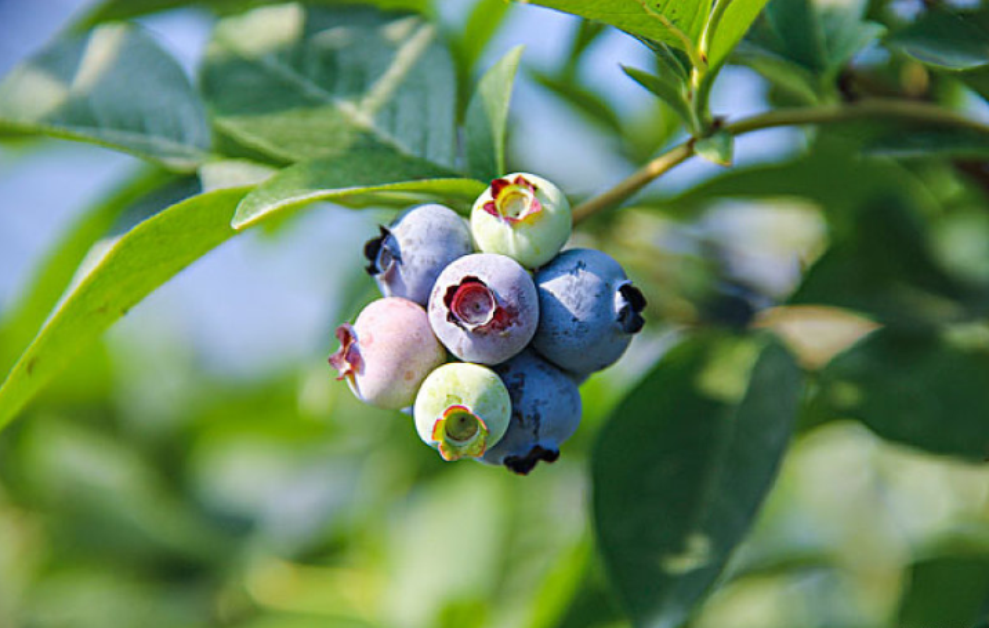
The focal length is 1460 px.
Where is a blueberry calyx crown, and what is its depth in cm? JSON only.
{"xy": [474, 305], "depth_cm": 16.9}
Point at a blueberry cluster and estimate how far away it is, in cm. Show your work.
Location: (488, 325)
Edges: (386, 407), (593, 250)
Span in the image = sqrt((593 - 386)**2 + (407 - 250)**2) = 260 px
Real span ~ 3.1 cm
Distance = focal length * real span / span in the image = 1460 * 3.1 / 260 = 17.4 cm
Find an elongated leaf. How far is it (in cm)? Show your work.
Location: (355, 184)
Edges: (247, 195), (482, 184)
Span in the image = sqrt((482 - 247)**2 + (195 - 184)**2) = 235 px
Real span ~ 2.9 cm
Distance = focal length * real span / span in the image = 1460 * 2.9 / 235 = 18.0 cm
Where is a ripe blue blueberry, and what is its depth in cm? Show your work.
Location: (586, 311)
Edges: (584, 373), (587, 249)
Span in the image = sqrt((587 - 584)**2 + (373 - 249)**2) = 124 px
Real span ~ 1.5 cm
Distance = focal length * real span / span in the image = 1460 * 1.5 / 124 = 17.7 cm
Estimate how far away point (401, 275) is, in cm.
18.0
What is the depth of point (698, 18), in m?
0.18
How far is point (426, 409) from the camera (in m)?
0.17
